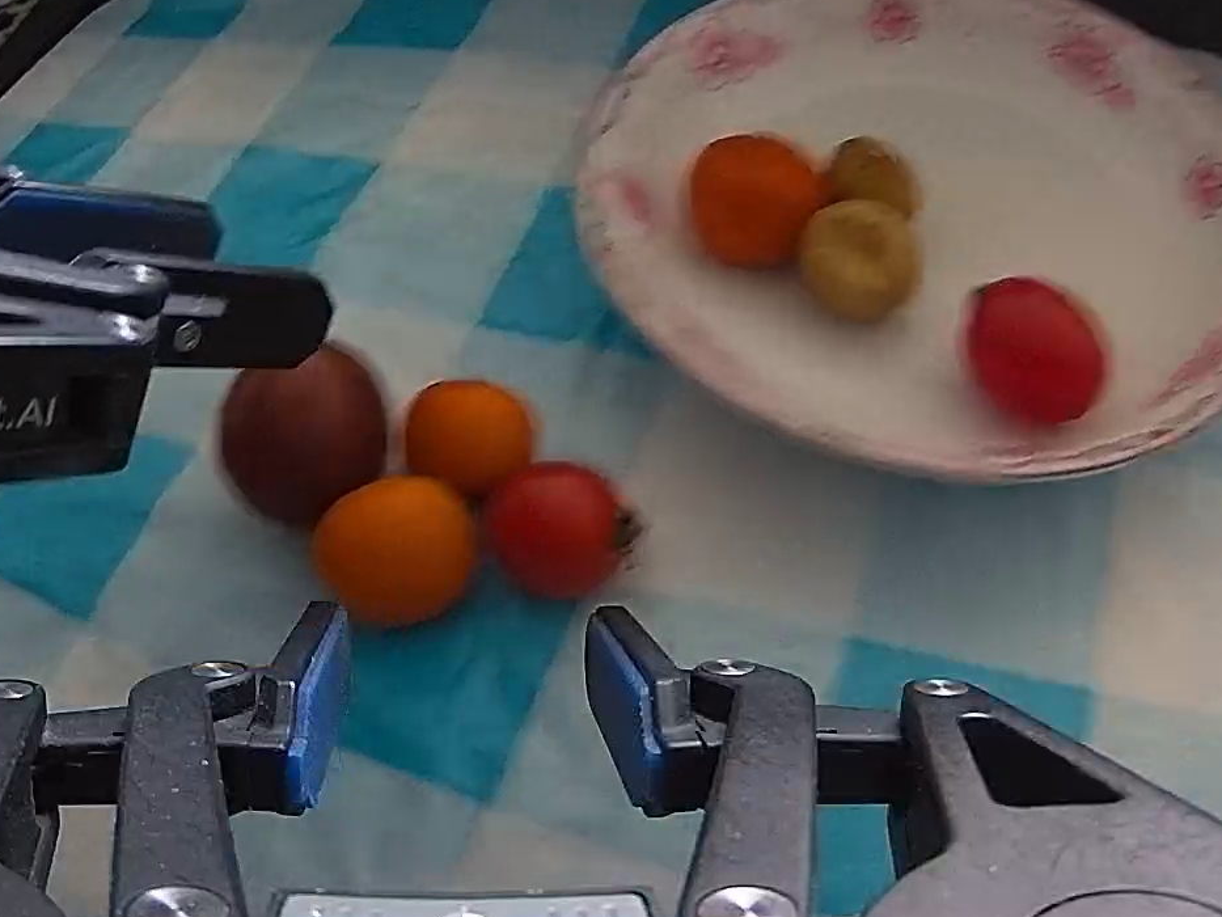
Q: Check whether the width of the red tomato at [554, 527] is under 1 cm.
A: No
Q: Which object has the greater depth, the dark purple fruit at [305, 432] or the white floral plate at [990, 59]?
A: The white floral plate
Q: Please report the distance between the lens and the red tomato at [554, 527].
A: 19.1 cm
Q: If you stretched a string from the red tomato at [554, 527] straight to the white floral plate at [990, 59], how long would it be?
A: 19.7 cm
